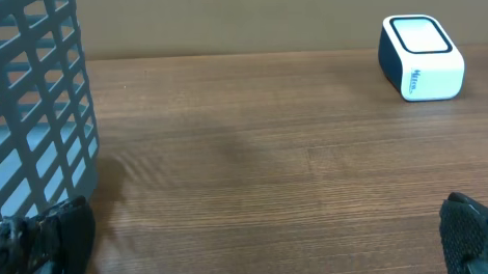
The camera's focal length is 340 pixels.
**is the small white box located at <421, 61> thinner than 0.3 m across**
Yep.

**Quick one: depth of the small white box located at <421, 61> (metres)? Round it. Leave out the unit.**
0.45

